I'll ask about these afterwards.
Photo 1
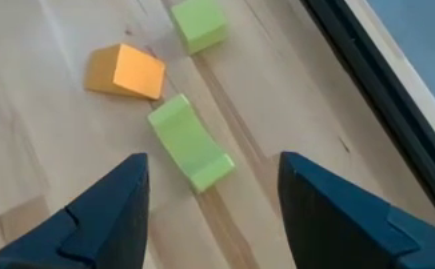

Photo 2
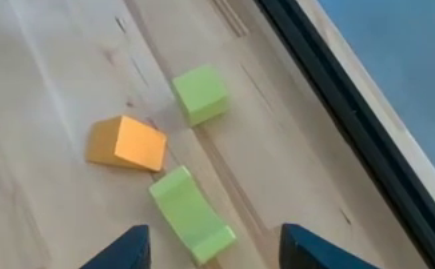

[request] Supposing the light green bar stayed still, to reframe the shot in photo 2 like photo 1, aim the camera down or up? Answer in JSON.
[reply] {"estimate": "down"}
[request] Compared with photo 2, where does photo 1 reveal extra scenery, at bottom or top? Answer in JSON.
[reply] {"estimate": "bottom"}
